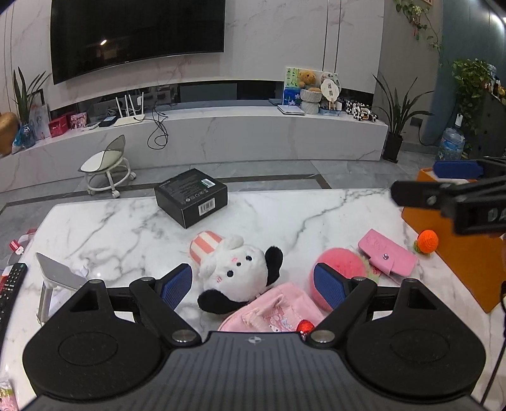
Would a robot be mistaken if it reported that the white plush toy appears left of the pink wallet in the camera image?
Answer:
no
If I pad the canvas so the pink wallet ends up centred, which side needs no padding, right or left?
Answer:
left
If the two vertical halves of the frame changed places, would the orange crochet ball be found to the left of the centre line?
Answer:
yes
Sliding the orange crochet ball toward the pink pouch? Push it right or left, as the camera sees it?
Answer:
left
